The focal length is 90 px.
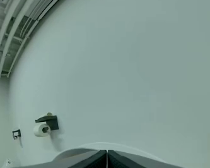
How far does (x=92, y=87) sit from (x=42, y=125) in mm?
432

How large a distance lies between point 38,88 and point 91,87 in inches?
25.28

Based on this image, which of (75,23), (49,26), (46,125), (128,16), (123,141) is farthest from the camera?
(49,26)

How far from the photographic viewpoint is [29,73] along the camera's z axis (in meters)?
0.989

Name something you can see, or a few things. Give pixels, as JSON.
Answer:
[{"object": "toilet lid", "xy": [84, 147]}]

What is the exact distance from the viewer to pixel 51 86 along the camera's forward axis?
0.670 meters

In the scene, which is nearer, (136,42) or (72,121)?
(136,42)

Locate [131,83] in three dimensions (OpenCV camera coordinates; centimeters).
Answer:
(10.7, -0.3, 37.8)

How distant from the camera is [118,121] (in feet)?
1.209

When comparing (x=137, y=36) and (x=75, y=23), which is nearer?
(x=137, y=36)

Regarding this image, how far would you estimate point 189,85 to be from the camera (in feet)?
0.886

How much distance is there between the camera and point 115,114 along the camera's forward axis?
1.254 feet

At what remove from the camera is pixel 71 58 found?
601 millimetres

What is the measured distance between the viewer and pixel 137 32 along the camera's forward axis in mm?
413

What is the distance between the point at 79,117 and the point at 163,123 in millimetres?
402

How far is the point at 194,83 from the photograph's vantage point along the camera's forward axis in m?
0.262

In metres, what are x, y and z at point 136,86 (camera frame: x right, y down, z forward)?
(0.124, 0.009, 0.365)

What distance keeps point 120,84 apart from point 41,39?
1.158 meters
